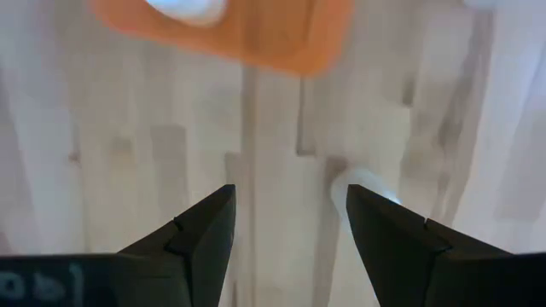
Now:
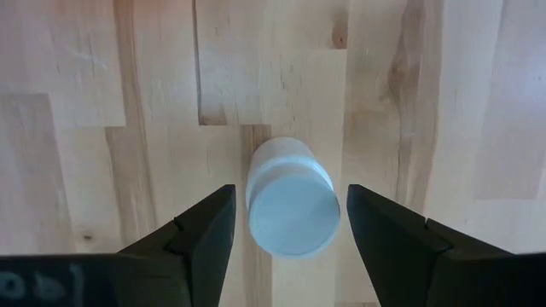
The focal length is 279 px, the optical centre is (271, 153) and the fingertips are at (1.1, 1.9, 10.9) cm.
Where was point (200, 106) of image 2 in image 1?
[299, 140]
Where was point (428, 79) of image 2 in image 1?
[469, 133]
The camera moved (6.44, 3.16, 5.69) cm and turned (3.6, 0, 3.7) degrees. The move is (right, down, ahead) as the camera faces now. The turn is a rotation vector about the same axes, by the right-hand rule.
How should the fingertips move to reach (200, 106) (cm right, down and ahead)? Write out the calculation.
Match in image 1: (299, 140)
Lens distortion: small
Corrected for the turn = (299, 140) rotated by (-3.6, 0, -3.7) degrees = (299, 156)
Shift in x = 299 − 200 = 99 px
Pixels from centre = 299 − 271 = 28 px
Depth = (focal length × move right − pixels from centre × move ahead) ÷ shift = (279 × 6.44 − 28 × 5.69) ÷ 99 = (1796.76 − 159.32) ÷ 99 = 1637.44 ÷ 99 = 16.5 cm
Right of the camera = (x − centre x) × depth ÷ focal length = (200 − 271) × 16.5 ÷ 279 = -4.2 cm
Down from the camera = (y − centre y) × depth ÷ focal length = (106 − 153) × 16.5 ÷ 279 = -2.8 cm
From the fingertips = (right, down, depth) − fingertips = (-4.2, -2.8, 16.5) − (1.1, 1.9, 10.9) = (-5.3, -4.7, 5.6) cm
Would closing now pinch that exact spot? no
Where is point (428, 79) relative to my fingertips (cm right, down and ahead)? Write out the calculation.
Match in image 1: (469, 133)
Lens distortion: small
Corrected for the turn = (469, 133) rotated by (-3.6, 0, -3.7) degrees = (467, 138)
Shift in y = 138 − 79 = 59 px
Pixels from centre = 138 − 153 = -15 px
Depth = (focal length × move down − pixels from centre × move ahead) ÷ shift = (279 × 3.16 − (-15) × 5.69) ÷ 59 = (881.64 − (-85.35)) ÷ 59 = 966.99 ÷ 59 = 16.4 cm
Right of the camera ≈ 9.4 cm
Down from the camera ≈ -4.4 cm
From the fingertips = (right, down, depth) − fingertips = (9.4, -4.4, 16.4) − (1.1, 1.9, 10.9) = (8.3, -6.3, 5.5) cm
Would closing now pinch that exact spot? no
